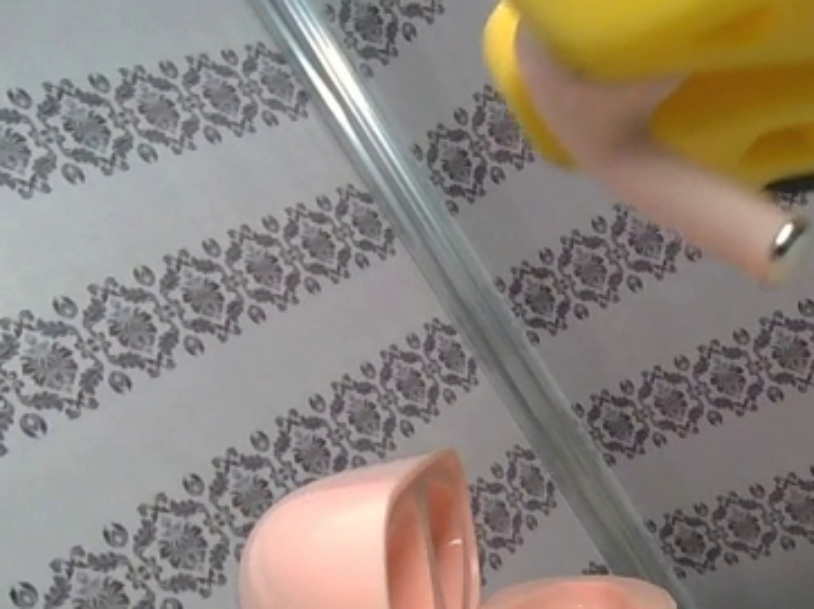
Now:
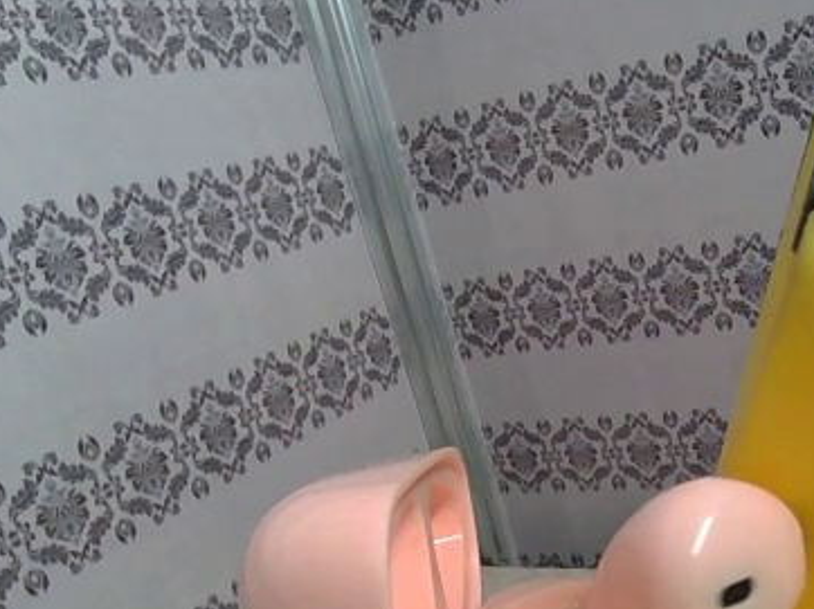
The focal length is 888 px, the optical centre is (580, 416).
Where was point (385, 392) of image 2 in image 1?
[548, 516]
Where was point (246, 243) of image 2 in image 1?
[393, 427]
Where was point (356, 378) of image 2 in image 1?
[518, 510]
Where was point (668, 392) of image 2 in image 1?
[809, 447]
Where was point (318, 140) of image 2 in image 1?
[429, 314]
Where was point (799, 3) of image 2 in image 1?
out of view
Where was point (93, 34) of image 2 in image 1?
[228, 298]
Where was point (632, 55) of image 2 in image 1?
hidden
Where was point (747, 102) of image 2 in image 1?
hidden
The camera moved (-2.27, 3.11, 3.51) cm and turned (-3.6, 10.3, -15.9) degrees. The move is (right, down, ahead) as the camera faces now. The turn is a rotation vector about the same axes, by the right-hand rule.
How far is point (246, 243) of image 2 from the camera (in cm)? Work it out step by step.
In image 1: (393, 427)
Lens distortion: small
Corrected for the turn = (393, 427) rotated by (3.6, -10.3, 15.9) degrees = (231, 293)
Shift in y = 293 - 243 = 50 px
Pixels from centre = 293 - 416 = -123 px
Depth = (focal length * move down - pixels from centre * move ahead) / shift = (888 * 3.11 - (-123) * 3.51) / 50 = (2761.68 - (-431.73)) / 50 = 3193.41 / 50 = 63.9 cm
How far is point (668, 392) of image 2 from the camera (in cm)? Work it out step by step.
In image 1: (809, 447)
Lens distortion: small
Corrected for the turn = (809, 447) rotated by (3.6, -10.3, 15.9) degrees = (637, 430)
Shift in y = 430 - 392 = 38 px
Pixels from centre = 430 - 416 = 14 px
Depth = (focal length * move down - pixels from centre * move ahead) / shift = (888 * 3.11 - 14 * 3.51) / 38 = (2761.68 - 49.14) / 38 = 2712.54 / 38 = 71.4 cm
